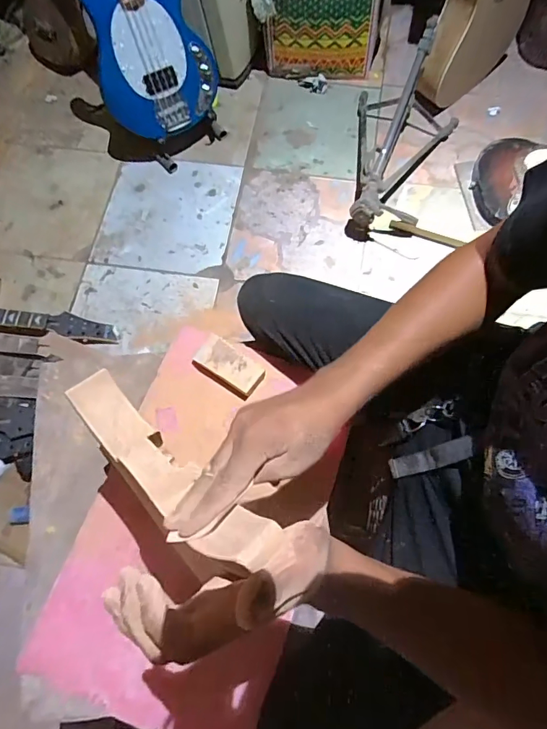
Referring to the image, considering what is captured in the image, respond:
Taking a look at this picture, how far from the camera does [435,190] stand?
4.158 ft

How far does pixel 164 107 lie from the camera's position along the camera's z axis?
1.207 metres

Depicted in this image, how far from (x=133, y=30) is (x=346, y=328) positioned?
1000 millimetres

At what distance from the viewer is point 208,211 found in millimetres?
1293

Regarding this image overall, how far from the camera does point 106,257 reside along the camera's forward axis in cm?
126.2

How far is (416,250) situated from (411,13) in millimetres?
839

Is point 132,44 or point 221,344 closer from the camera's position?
point 221,344

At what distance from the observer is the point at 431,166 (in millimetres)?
1279

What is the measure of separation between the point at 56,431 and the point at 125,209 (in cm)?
81.8

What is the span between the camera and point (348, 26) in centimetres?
122.0

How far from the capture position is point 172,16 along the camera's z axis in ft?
3.520

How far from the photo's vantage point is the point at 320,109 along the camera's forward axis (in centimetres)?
136.9

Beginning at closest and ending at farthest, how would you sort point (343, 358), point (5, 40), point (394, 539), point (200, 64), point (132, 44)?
point (343, 358) < point (394, 539) < point (132, 44) < point (200, 64) < point (5, 40)

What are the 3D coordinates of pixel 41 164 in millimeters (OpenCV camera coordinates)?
(-734, -640, 1396)

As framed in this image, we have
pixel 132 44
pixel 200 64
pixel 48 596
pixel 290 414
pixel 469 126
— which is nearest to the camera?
pixel 290 414

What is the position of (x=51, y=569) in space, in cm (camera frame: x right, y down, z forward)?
(-31.9, 29.5, 66.0)

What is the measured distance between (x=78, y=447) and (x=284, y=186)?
964 millimetres

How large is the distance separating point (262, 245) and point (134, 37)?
593 mm

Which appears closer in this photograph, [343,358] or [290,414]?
[290,414]

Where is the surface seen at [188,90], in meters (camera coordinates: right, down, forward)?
(-0.239, -0.784, 1.212)

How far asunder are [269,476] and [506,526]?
0.212 meters

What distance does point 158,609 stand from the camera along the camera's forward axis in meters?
0.242

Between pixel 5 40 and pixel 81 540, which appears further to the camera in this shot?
pixel 5 40
